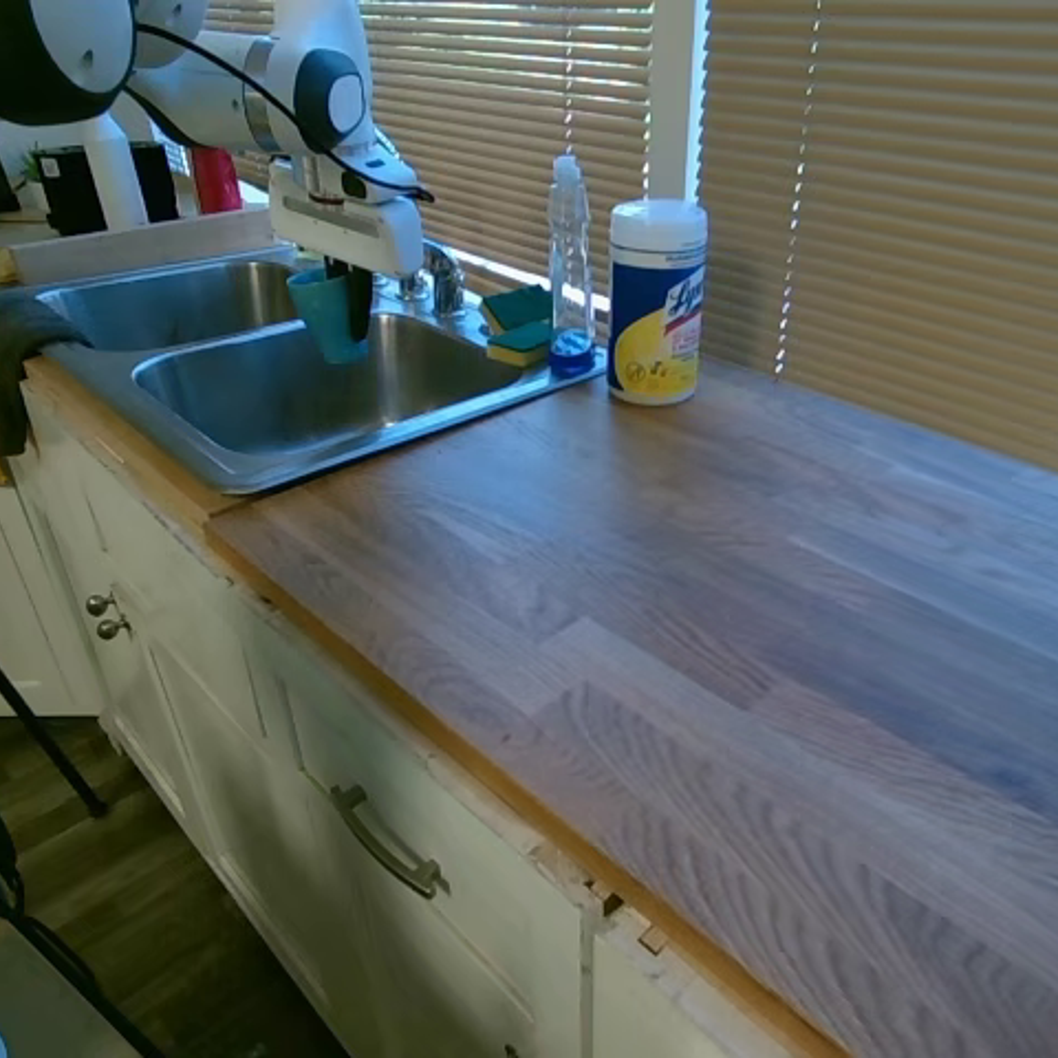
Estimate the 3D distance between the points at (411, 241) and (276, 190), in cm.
18.0
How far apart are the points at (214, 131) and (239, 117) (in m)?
0.04
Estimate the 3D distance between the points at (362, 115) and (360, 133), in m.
0.02
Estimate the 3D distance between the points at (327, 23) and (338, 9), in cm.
2.6
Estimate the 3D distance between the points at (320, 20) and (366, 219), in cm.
17.7
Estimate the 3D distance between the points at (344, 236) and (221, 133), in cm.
15.6
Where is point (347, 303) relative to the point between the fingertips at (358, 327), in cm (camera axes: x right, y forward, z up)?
-0.5, -2.7, 2.0
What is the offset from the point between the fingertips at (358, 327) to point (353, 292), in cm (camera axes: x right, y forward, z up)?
0.7, -4.3, 2.8
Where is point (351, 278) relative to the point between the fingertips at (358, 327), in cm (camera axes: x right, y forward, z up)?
0.7, -5.2, 4.0
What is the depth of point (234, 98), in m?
0.71
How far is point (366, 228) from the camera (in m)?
0.86
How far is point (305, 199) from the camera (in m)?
0.90
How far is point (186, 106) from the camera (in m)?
0.73
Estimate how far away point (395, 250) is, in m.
0.85
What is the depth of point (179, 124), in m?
0.75
